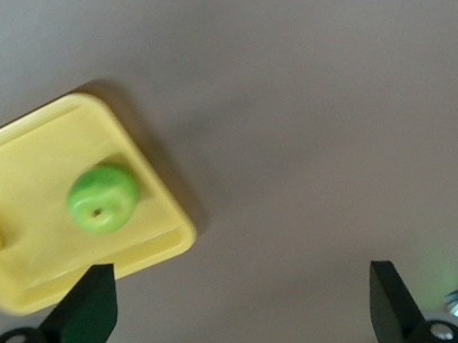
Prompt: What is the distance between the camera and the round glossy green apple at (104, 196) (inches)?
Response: 19.9

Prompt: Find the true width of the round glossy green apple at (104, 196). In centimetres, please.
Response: 8.4

